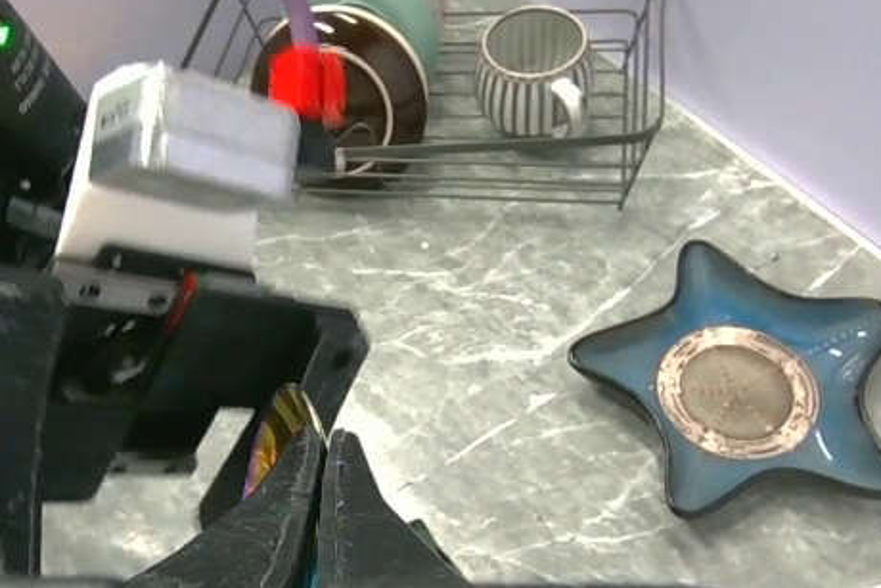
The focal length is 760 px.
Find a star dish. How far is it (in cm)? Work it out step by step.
Location: (816, 456)
Edge pixels: (610, 387), (875, 361)
Span in the image = sqrt((875 - 610)**2 + (387 - 361)**2) = 266 px
Actual span ~ 17.4 cm
Distance from the camera = focal length * actual span / span in the image = 760 * 17.4 / 266 = 49.7 cm
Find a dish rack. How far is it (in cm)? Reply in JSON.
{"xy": [625, 169], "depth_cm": 65.6}
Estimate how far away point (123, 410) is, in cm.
23.6
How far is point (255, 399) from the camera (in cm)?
25.7
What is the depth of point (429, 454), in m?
0.555
